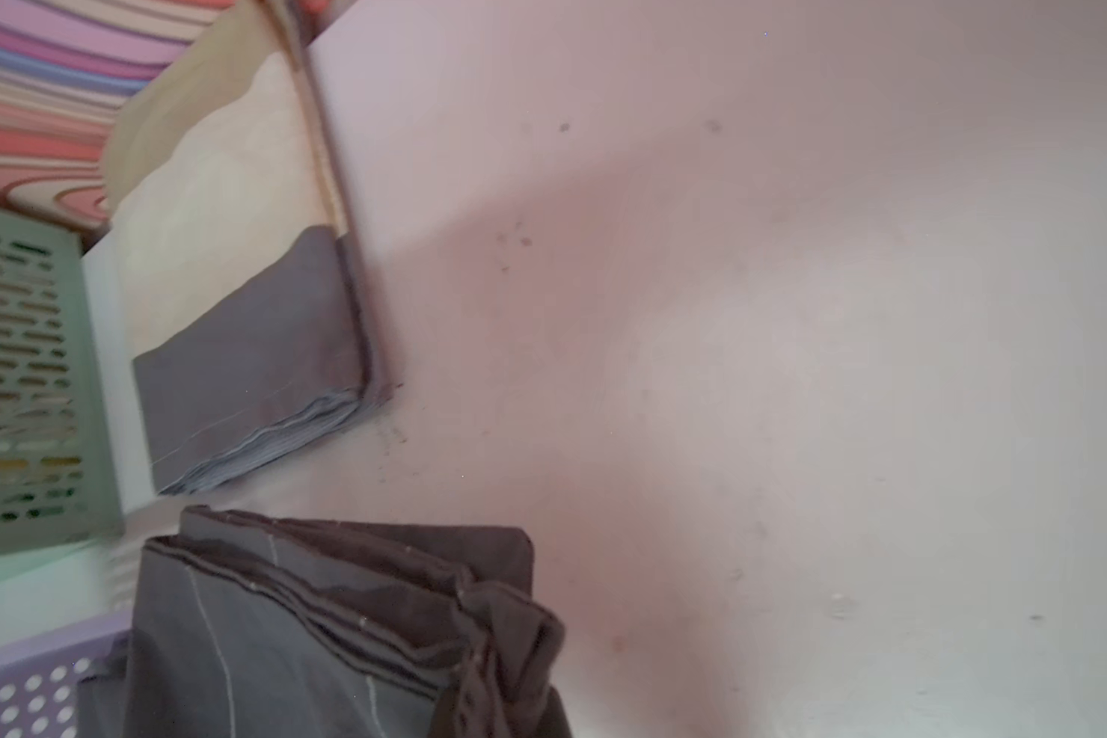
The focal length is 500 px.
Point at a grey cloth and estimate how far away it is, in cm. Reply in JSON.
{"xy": [271, 370], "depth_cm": 31.3}
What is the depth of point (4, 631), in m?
0.498
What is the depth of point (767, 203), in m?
0.215
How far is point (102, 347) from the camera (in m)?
0.448
